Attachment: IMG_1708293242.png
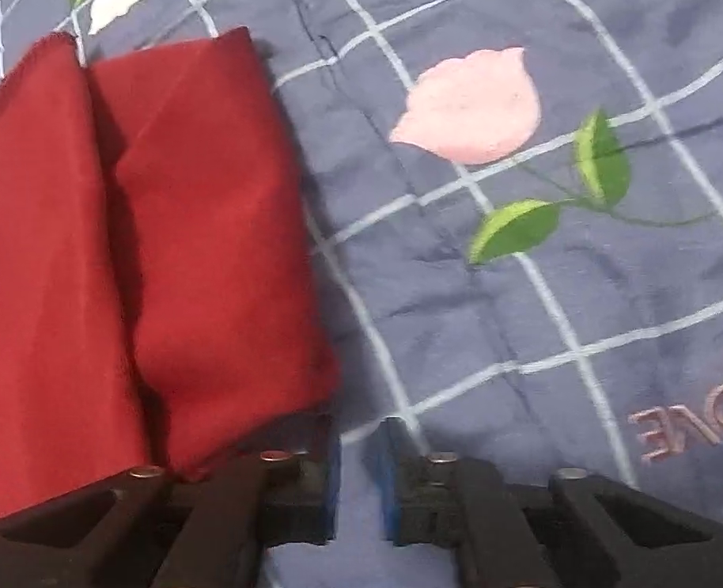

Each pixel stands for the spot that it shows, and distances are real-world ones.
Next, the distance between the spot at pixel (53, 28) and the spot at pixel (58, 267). 173mm
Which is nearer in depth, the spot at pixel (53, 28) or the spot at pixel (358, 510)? the spot at pixel (358, 510)
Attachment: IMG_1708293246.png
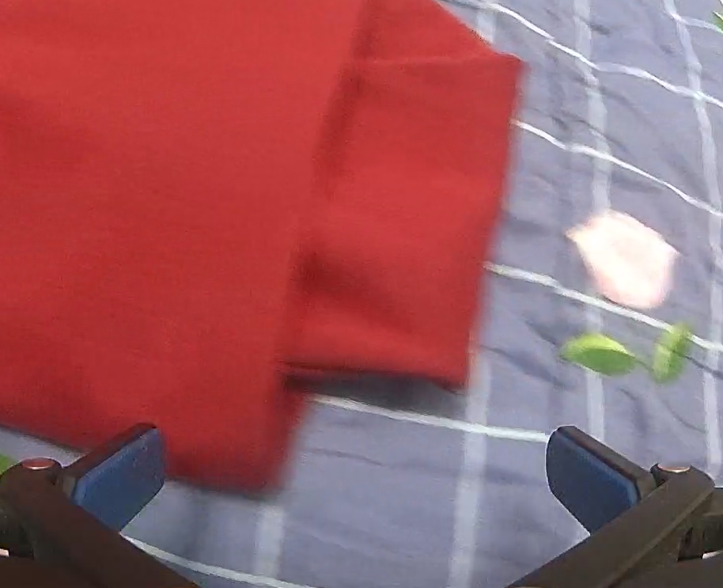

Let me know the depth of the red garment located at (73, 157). 205mm
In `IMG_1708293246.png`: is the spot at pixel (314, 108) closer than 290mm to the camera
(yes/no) yes
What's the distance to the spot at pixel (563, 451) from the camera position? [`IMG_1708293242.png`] 175mm
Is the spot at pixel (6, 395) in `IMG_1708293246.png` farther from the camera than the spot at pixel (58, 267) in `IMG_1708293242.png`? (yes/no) no
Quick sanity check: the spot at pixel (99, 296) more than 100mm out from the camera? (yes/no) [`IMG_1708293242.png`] yes
